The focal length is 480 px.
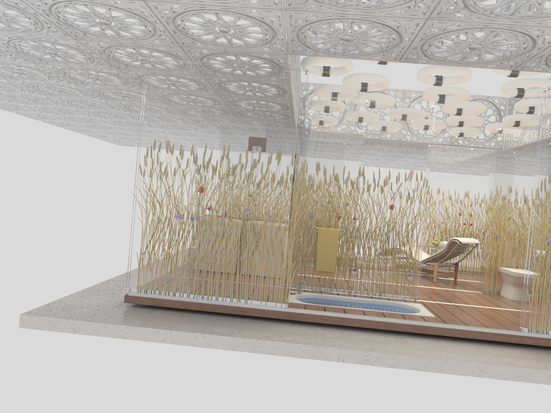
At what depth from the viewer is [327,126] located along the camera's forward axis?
639cm

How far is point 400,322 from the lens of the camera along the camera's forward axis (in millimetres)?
5137

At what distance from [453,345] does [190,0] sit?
4.18m

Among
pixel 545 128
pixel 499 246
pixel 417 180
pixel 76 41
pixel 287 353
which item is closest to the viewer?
pixel 287 353

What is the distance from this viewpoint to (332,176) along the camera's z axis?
6390 millimetres

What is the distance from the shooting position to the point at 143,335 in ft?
15.1

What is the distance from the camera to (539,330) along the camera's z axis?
5030 millimetres

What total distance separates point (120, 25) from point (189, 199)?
6.25 feet

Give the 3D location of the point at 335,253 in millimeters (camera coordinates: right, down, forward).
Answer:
(794, 616, 6312)

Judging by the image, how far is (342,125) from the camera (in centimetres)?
637

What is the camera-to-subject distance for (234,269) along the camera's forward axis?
206 inches

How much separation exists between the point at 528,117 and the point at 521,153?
4.99ft

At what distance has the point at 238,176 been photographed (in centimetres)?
521

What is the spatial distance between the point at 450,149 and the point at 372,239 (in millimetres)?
4601

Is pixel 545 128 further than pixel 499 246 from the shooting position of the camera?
No

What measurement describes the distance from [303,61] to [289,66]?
48 cm

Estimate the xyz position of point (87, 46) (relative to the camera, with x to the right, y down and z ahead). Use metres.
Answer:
(-2.24, -1.90, 5.67)

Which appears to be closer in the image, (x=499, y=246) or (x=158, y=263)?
(x=158, y=263)

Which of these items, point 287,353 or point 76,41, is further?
point 76,41

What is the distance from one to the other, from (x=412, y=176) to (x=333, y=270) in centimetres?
163

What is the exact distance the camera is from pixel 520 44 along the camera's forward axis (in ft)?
14.4

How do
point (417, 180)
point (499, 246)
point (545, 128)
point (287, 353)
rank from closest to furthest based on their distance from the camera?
point (287, 353) < point (545, 128) < point (417, 180) < point (499, 246)

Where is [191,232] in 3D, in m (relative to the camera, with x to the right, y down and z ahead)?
(-0.93, 0.28, 5.25)
